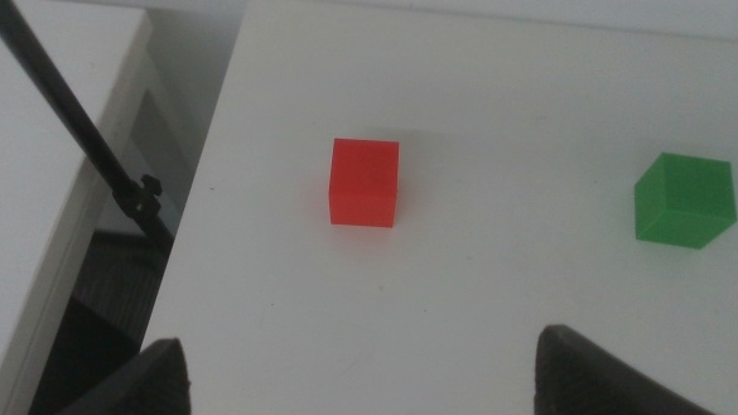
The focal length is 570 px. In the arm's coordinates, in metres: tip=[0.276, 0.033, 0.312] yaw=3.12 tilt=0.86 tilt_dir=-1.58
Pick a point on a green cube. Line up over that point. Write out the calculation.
Green cube: at (684, 199)
Spot straight below the gripper: below the picture
Gap right in the picture ~ 0.229 m
Gap up in the picture ~ 0.168 m
Picture right, in the arm's axes = (cos(yaw), sin(yaw)) = (cos(3.12), sin(3.12)) = (-1.000, 0.022)
Picture up, in the arm's axes = (-sin(yaw), cos(yaw)) = (-0.022, -1.000)
Move = gap right * picture right + gap up * picture up = 0.229 * (-1.000, 0.022) + 0.168 * (-0.022, -1.000) = (-0.233, -0.163) m
Target = tip + move = (0.276, 0.033) + (-0.233, -0.163) = (0.043, -0.130) m
Distance to move = sqrt((-0.233)**2 + (-0.163)**2) = 0.284 m
Lined up already (within 0.02 m)? 0.284 >= 0.02, so no
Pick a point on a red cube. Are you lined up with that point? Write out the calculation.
Red cube: at (362, 183)
Spot straight below the gripper: below the picture
Gap right in the picture ~ 0.001 m
Gap up in the picture ~ 0.189 m
Picture right, in the arm's axes = (cos(yaw), sin(yaw)) = (cos(3.12), sin(3.12)) = (-1.000, 0.022)
Picture up, in the arm's axes = (-sin(yaw), cos(yaw)) = (-0.022, -1.000)
Move = gap right * picture right + gap up * picture up = 0.001 * (-1.000, 0.022) + 0.189 * (-0.022, -1.000) = (-0.005, -0.189) m
Target = tip + move = (0.276, 0.033) + (-0.005, -0.189) = (0.271, -0.156) m
Distance to move = sqrt((-0.005)**2 + (-0.189)**2) = 0.189 m
Lined up (within 0.02 m)? 0.189 >= 0.02, so no
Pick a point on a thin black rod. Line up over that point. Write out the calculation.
Thin black rod: at (73, 115)
Spot straight below the gripper: below the picture
Gap right in the picture ~ -0.201 m
Gap up in the picture ~ 0.237 m
Picture right, in the arm's axes = (cos(yaw), sin(yaw)) = (cos(3.12), sin(3.12)) = (-1.000, 0.022)
Picture up, in the arm's axes = (-sin(yaw), cos(yaw)) = (-0.022, -1.000)
Move = gap right * picture right + gap up * picture up = -0.201 * (-1.000, 0.022) + 0.237 * (-0.022, -1.000) = (0.196, -0.241) m
Target = tip + move = (0.276, 0.033) + (0.196, -0.241) = (0.472, -0.208) m
Distance to move = sqrt(0.196**2 + (-0.241)**2) = 0.311 m
Lined up already (within 0.02 m)? 0.311 >= 0.02, so no
